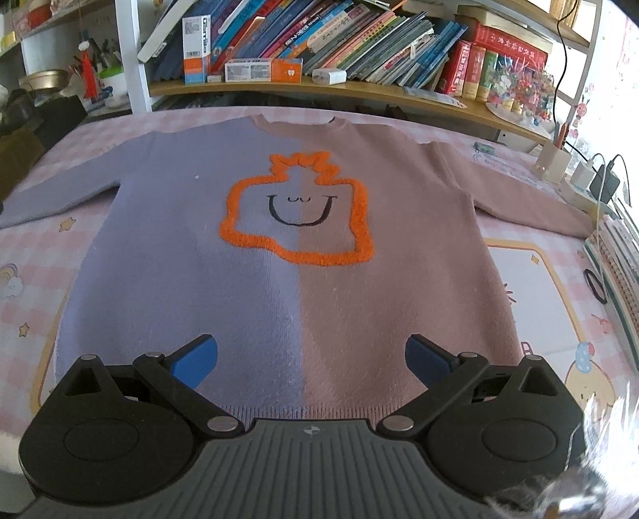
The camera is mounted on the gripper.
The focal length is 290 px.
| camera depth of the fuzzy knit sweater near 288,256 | 24 cm |
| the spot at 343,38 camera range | 46 cm |
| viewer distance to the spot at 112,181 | 29 cm |
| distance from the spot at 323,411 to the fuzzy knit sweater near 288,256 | 12 cm |
